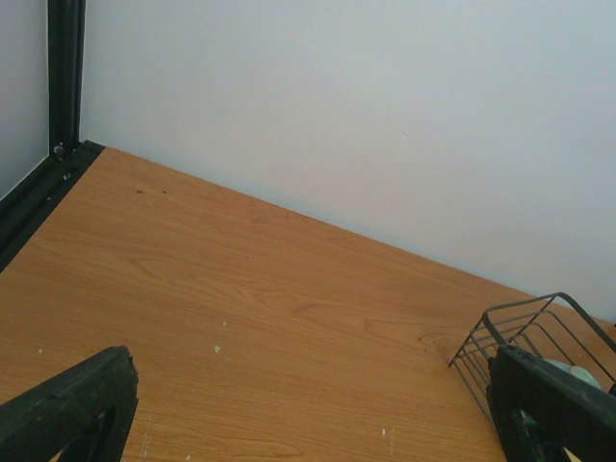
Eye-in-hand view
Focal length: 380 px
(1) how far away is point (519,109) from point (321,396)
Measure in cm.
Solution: 47.9 centimetres.
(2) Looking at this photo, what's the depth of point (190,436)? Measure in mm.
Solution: 334 millimetres.
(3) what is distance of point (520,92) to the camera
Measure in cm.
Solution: 52.5 centimetres.
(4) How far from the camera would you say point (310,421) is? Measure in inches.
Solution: 15.4 inches.
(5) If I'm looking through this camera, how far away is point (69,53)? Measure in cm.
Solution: 47.5 centimetres.
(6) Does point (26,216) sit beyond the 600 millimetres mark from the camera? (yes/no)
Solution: No.
